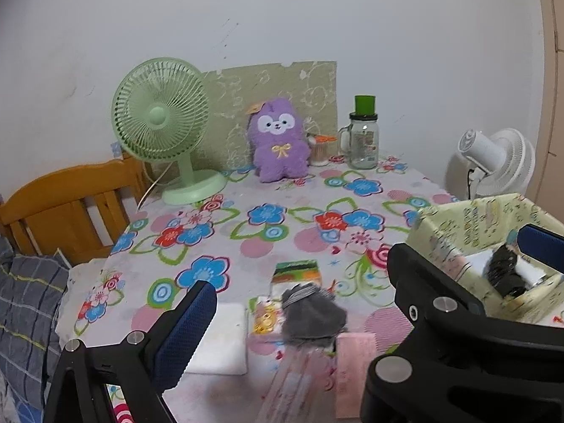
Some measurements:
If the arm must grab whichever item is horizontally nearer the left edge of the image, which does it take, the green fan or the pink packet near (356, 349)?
The green fan
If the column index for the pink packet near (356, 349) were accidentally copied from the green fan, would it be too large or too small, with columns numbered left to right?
Too small
